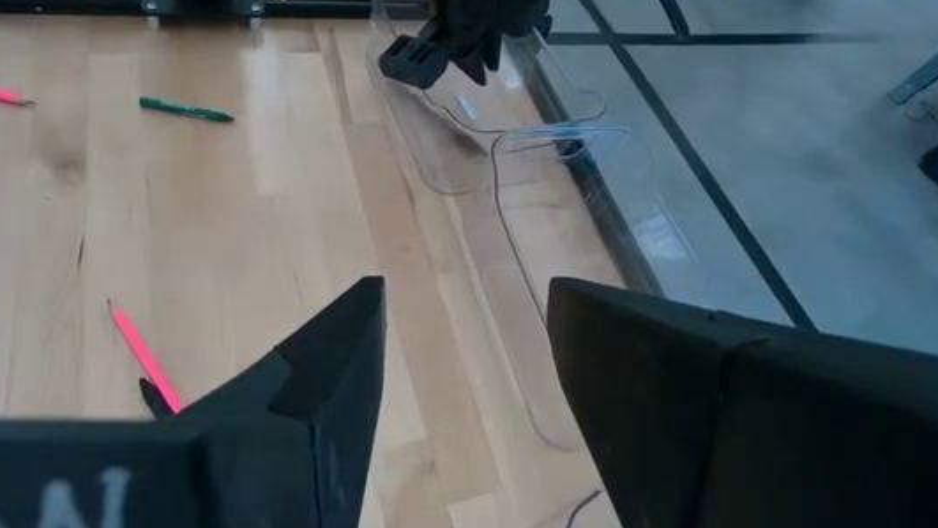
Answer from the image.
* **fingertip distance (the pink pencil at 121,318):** 40 centimeters
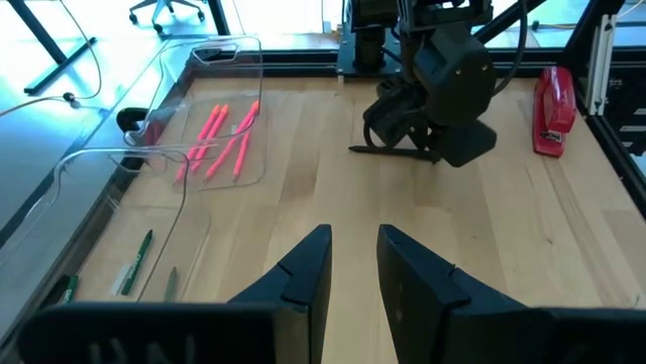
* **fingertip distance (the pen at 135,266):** 40 centimeters
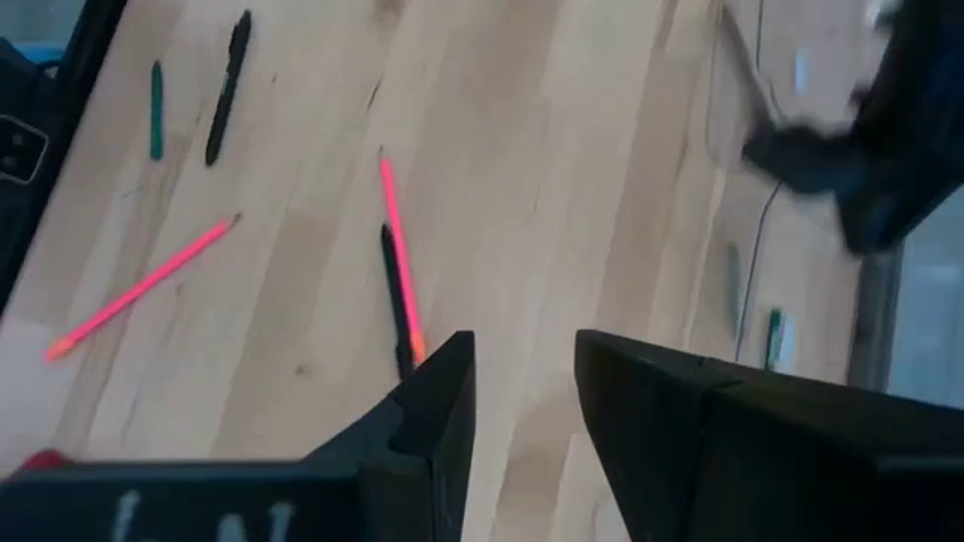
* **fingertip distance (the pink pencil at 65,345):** 44 centimeters
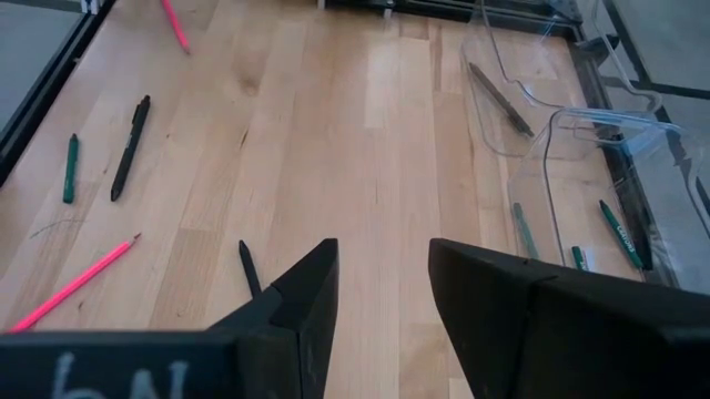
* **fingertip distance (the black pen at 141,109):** 44 centimeters
